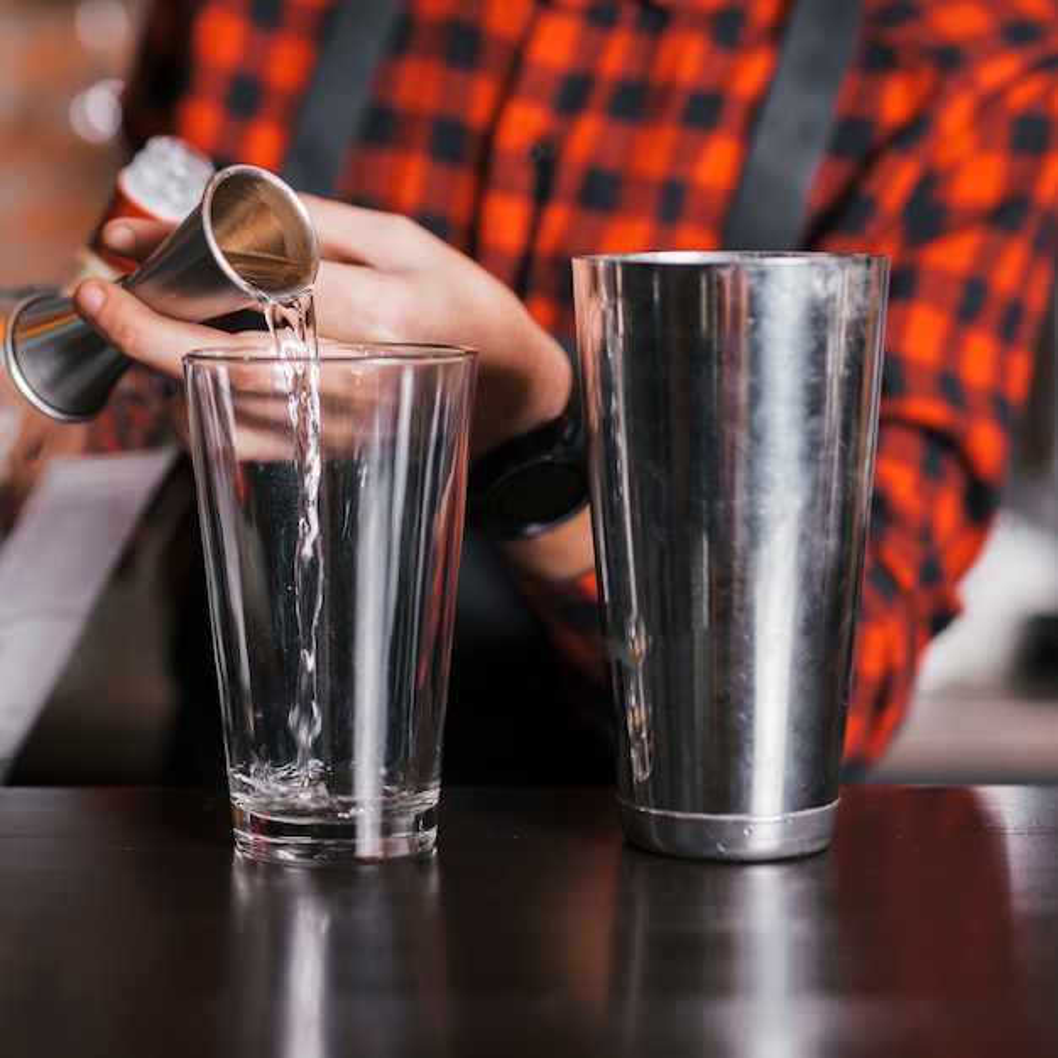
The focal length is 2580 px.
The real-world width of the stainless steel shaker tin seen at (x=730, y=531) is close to 7.6 cm.
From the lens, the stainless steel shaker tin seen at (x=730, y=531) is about 74.1 cm away.
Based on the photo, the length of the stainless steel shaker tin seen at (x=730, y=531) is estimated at 17.3 cm.
